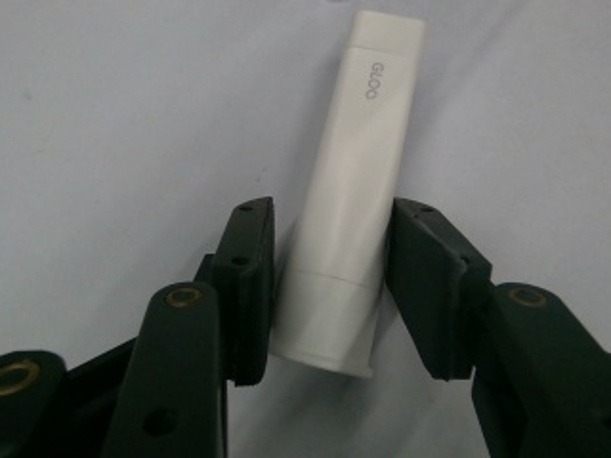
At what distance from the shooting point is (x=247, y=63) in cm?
12.8

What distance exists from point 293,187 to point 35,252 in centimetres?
7.6

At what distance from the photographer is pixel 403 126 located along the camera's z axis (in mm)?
92

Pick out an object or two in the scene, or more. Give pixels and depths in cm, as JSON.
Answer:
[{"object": "white tube", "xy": [350, 191], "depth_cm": 8.8}]

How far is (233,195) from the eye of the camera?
0.119 metres

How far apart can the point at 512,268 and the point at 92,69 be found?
0.139 m

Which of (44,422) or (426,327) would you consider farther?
(426,327)

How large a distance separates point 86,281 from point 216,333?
0.235 ft

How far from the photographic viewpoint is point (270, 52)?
0.423 ft

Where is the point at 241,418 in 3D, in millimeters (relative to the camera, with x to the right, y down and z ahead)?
(-16, 48, 105)

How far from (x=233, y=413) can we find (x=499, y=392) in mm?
67

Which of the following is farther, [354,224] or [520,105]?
[520,105]

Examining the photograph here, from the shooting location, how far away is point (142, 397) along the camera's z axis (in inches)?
1.96

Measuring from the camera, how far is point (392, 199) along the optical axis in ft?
0.299

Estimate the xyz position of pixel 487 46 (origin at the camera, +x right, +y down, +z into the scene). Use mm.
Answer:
(56, -56, 126)

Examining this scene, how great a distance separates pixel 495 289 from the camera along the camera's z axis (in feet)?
0.234

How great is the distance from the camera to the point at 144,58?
13.1 cm
